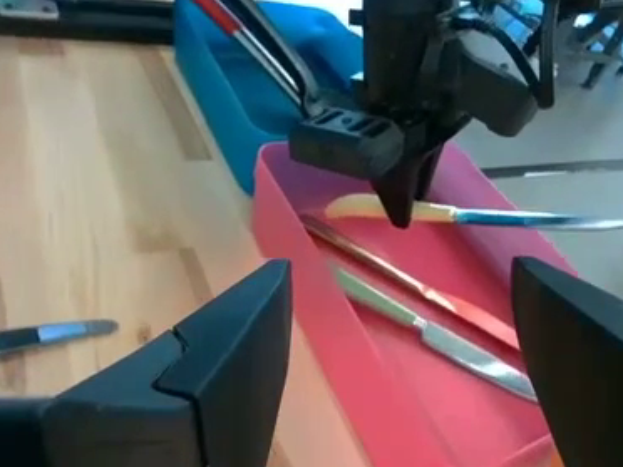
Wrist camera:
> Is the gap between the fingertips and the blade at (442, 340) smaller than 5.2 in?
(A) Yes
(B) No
(B) No
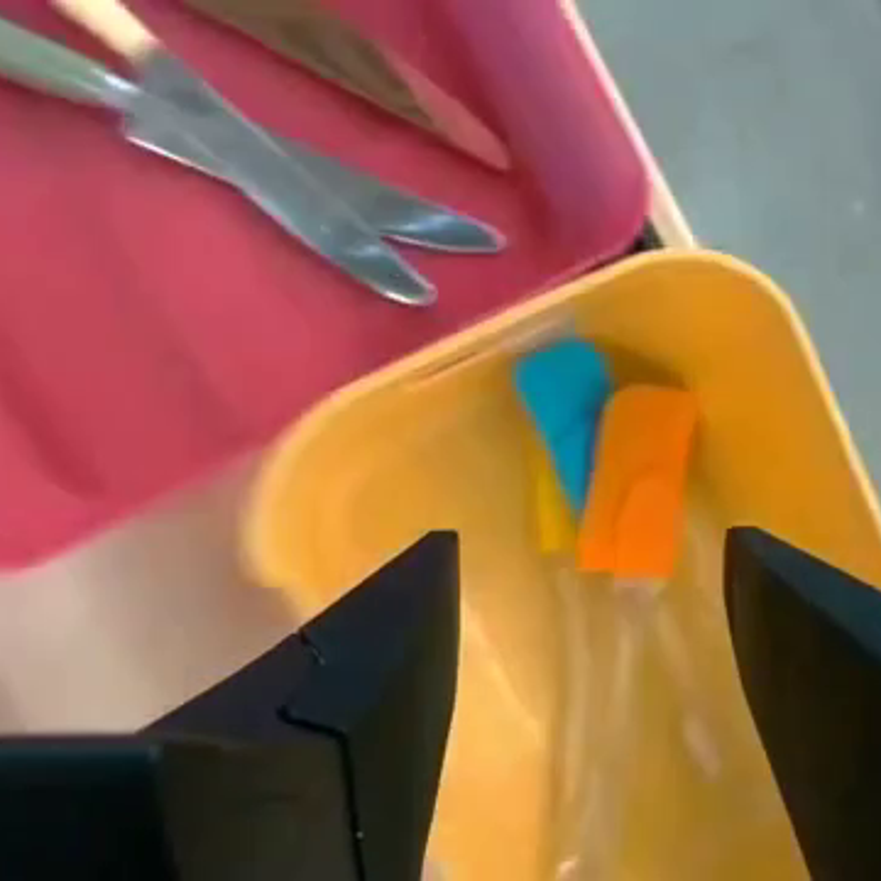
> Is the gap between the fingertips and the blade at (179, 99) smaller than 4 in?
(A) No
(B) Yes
(A) No
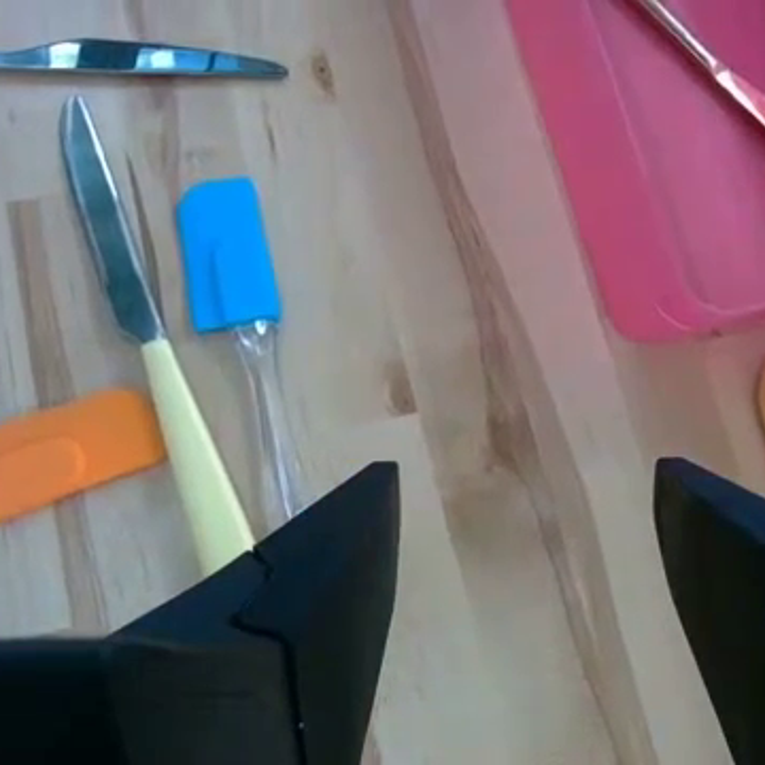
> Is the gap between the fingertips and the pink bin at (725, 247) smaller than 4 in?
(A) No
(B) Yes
(A) No
